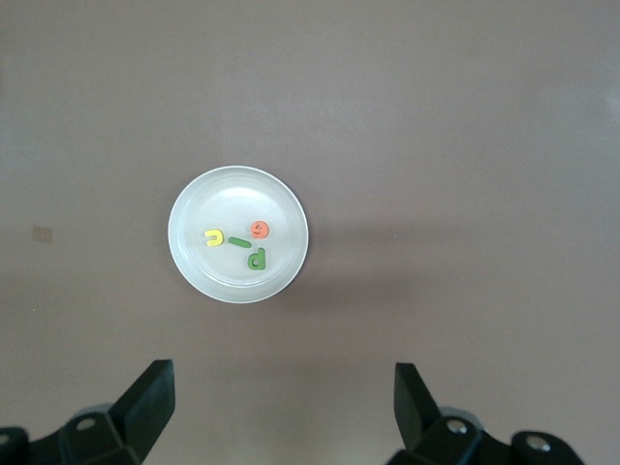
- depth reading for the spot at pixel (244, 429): 61 centimeters
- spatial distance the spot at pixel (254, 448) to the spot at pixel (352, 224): 40 centimeters
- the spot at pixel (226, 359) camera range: 59 centimeters
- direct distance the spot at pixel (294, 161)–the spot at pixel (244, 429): 44 centimeters
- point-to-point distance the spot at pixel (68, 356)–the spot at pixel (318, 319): 40 centimeters
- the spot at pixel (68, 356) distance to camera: 59 centimeters
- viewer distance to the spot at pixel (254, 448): 61 centimeters
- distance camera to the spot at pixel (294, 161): 54 centimeters
